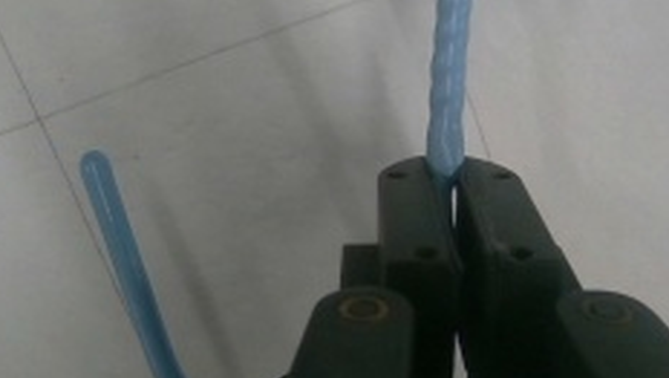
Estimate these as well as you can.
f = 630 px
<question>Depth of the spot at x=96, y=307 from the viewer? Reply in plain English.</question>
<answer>That's 6.1 inches.</answer>
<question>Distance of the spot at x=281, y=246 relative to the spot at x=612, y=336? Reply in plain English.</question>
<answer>About 3.7 inches apart.</answer>
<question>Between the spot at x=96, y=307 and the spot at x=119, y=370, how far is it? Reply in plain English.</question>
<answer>Best guess: 0.7 inches.</answer>
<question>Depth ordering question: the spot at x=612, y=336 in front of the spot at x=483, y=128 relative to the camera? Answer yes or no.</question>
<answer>Yes</answer>
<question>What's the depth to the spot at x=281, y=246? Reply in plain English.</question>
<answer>About 5.8 inches from the camera.</answer>
